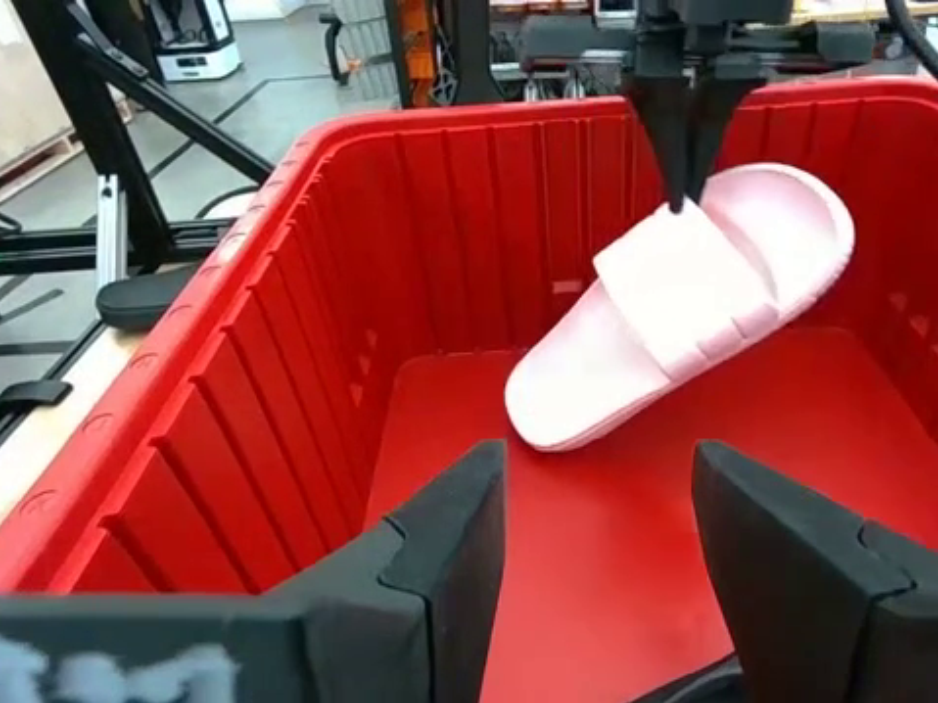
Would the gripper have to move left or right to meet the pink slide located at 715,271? right
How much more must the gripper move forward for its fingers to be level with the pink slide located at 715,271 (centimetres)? 23.3 centimetres
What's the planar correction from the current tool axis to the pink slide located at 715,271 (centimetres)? right 8.4 centimetres, down 2.1 centimetres
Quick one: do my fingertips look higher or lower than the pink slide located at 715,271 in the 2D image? lower
